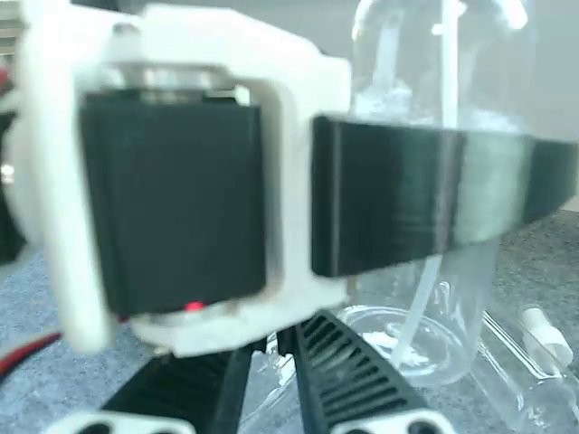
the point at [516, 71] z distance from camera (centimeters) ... 36.9
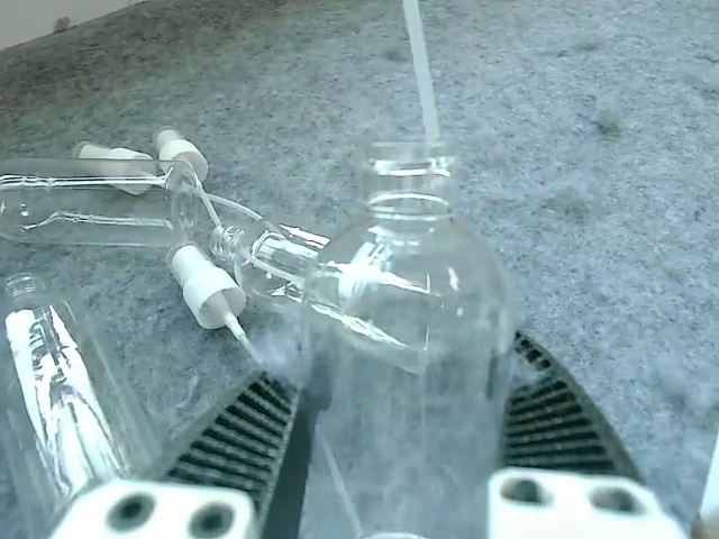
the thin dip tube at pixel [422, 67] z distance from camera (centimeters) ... 36.8
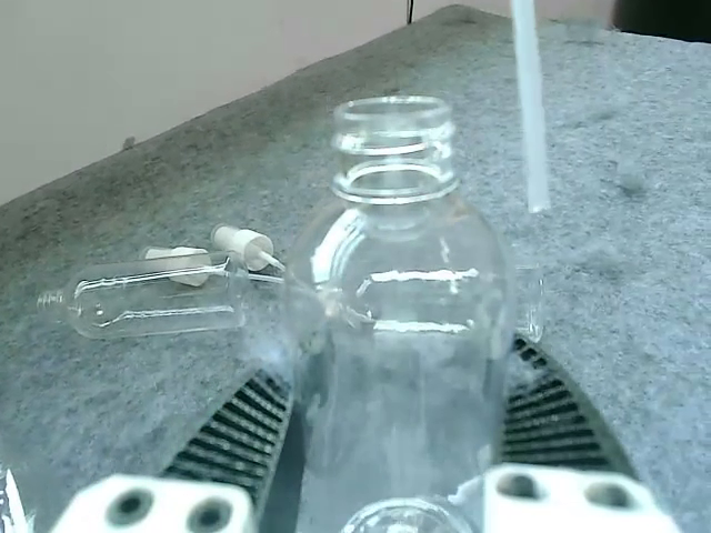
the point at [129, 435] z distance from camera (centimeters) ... 23.1
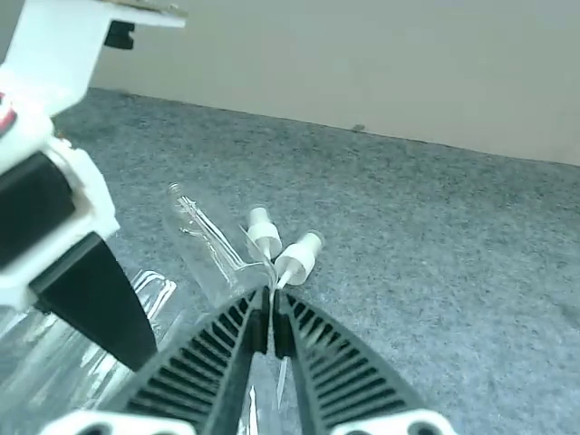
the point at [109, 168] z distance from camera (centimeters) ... 34.4
